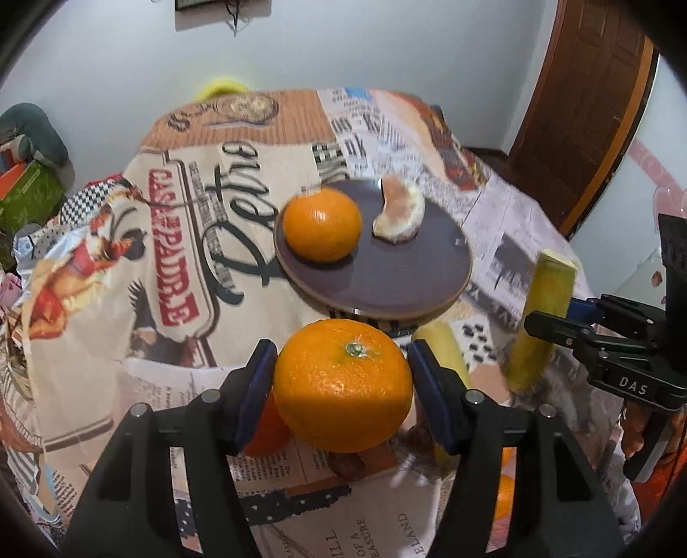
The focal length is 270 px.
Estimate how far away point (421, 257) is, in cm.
25.5
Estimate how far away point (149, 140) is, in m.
0.300
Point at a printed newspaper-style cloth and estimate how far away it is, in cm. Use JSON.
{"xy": [158, 297], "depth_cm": 18.8}
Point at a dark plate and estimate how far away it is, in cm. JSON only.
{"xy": [416, 277], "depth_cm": 23.7}
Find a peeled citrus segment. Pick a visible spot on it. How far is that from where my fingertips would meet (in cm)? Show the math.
Where the fingertips would meet: at (343, 345), depth ~ 13.1 cm
Peeled citrus segment: at (399, 221), depth ~ 26.0 cm
Forward = object depth - fingertip depth = 26.0 - 13.1 = 12.9 cm
Right of the fingertips ~ 5.6 cm
Down from the fingertips ~ -9.0 cm
Total distance = sqrt(forward**2 + right**2 + down**2) = sqrt(12.9**2 + 5.6**2 + (-9.0)**2) = 16.7 cm
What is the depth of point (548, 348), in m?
0.146
